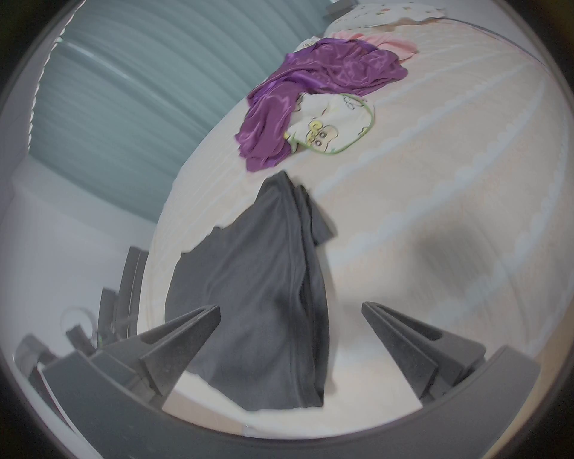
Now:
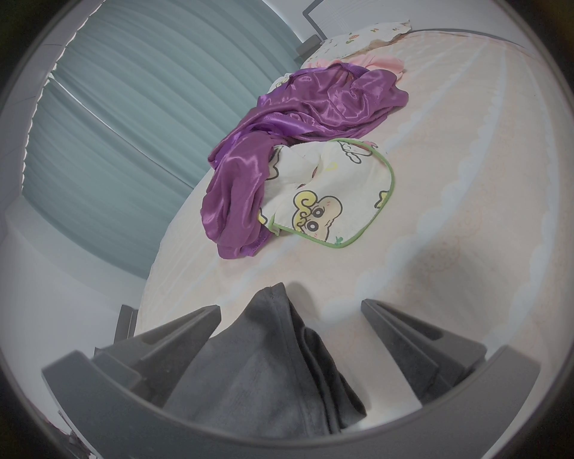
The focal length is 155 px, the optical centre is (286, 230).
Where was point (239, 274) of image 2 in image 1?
[262, 179]
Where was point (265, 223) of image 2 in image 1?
[287, 138]
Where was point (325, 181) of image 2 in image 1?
[329, 117]
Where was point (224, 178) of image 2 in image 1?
[264, 109]
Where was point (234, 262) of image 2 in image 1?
[259, 172]
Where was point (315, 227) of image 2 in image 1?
[319, 143]
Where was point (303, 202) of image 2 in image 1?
[314, 126]
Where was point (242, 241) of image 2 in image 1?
[269, 151]
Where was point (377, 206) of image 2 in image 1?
[359, 134]
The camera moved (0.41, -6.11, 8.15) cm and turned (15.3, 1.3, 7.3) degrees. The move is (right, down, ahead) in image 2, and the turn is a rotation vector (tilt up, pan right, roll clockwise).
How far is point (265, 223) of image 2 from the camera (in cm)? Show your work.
In image 1: (287, 138)
Lens distortion: too large to triangulate
Depth by eye ≈ 12.6 cm
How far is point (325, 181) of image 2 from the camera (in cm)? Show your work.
In image 1: (329, 117)
Lens distortion: too large to triangulate
Depth by eye ≈ 11.7 cm
